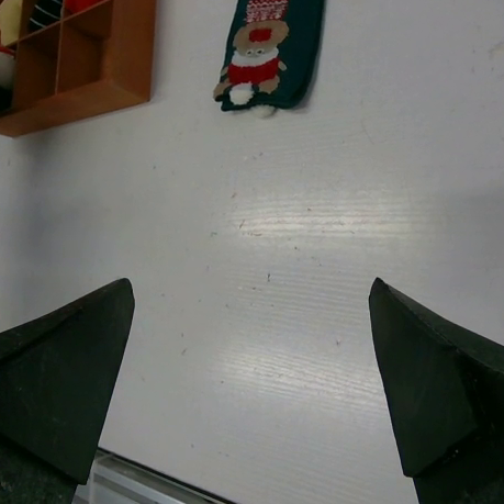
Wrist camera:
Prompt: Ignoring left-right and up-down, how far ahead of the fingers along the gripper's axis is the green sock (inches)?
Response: ~11.1 inches.

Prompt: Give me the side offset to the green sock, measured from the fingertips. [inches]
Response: Right by 0.5 inches.

